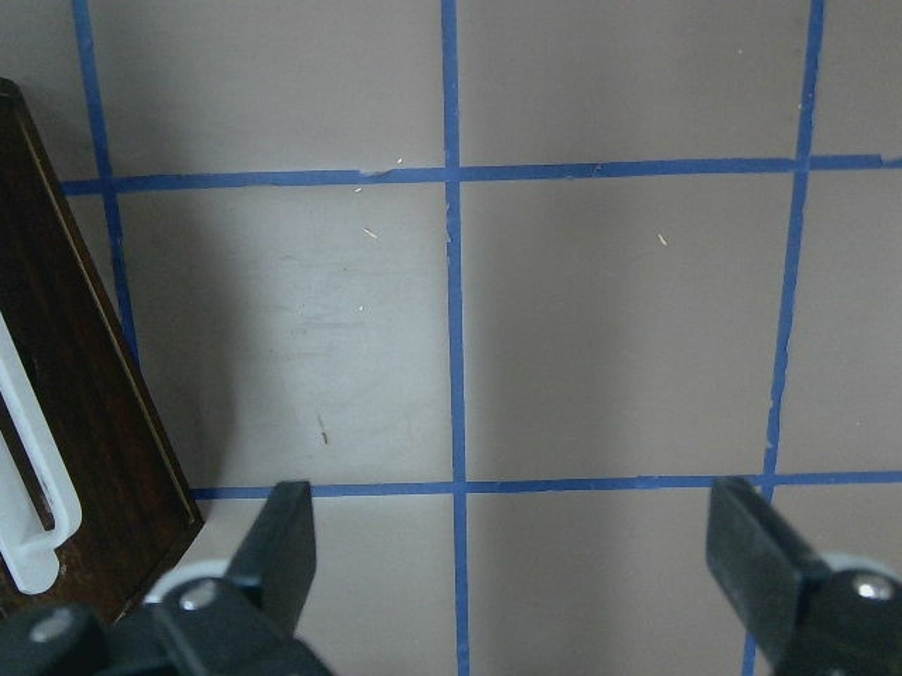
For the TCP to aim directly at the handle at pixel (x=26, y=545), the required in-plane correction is 0.237m to the left and 0.103m down.
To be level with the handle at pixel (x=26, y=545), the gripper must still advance 0.152m.
